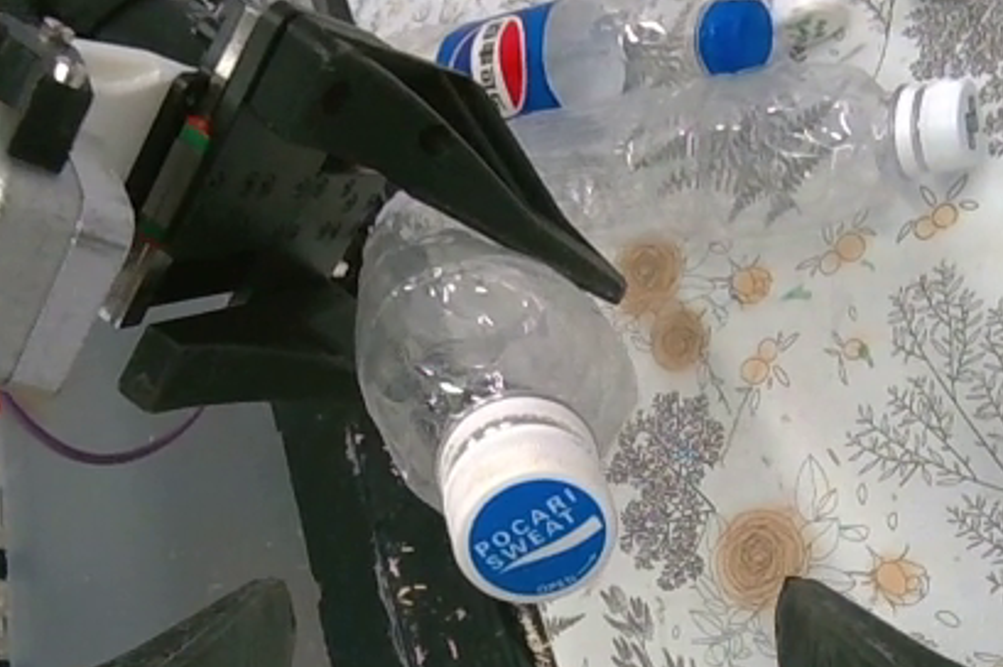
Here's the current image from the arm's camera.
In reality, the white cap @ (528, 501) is 1.1 inches wide.
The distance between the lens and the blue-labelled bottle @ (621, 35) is 16.8 inches.
